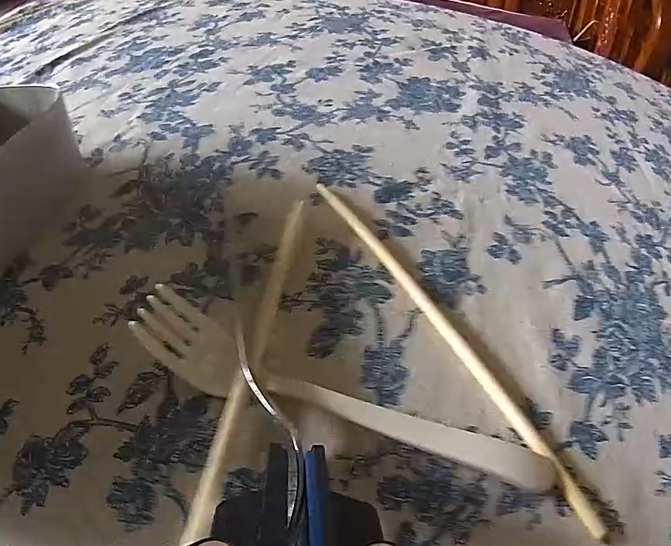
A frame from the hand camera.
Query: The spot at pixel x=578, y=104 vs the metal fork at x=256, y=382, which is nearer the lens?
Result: metal fork at x=256, y=382
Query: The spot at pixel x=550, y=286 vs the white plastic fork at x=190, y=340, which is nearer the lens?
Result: white plastic fork at x=190, y=340
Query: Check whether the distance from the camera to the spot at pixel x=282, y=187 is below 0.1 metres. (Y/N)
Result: N
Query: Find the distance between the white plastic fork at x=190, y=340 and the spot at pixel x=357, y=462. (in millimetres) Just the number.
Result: 70
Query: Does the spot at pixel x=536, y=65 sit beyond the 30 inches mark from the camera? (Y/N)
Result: N
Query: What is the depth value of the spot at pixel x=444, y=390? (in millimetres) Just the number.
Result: 161
